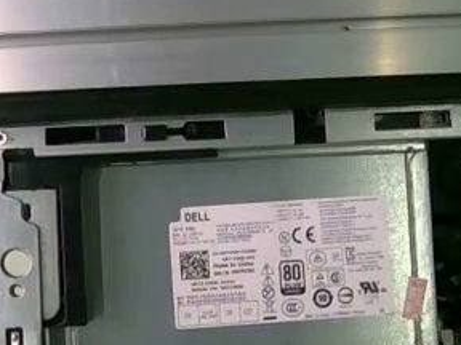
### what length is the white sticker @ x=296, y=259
7.6cm

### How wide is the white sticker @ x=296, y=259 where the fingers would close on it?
4.2cm

